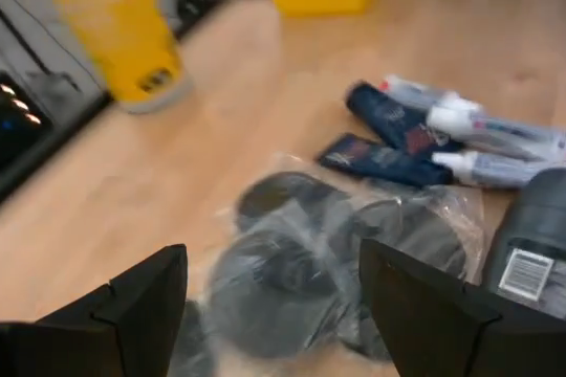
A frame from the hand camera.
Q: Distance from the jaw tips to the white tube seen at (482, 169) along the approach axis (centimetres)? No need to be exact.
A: 13 centimetres
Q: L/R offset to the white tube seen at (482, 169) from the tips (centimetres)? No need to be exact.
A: right by 16 centimetres
